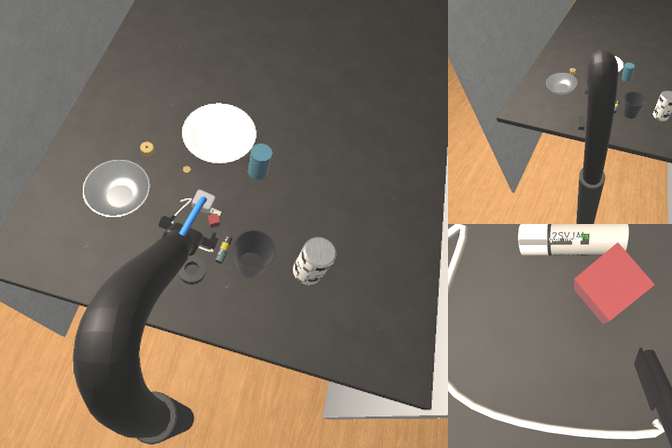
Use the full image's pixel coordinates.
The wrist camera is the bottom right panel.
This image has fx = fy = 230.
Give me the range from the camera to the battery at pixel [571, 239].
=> 0.102 m
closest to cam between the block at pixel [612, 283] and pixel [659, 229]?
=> The block at pixel [612, 283]
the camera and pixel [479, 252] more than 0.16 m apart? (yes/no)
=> No
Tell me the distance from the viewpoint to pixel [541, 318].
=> 0.117 m
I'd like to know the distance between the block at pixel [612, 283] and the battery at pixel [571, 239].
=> 0.029 m
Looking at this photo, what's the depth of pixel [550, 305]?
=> 0.117 m
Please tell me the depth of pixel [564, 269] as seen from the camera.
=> 0.116 m
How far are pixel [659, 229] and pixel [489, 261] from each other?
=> 0.088 m
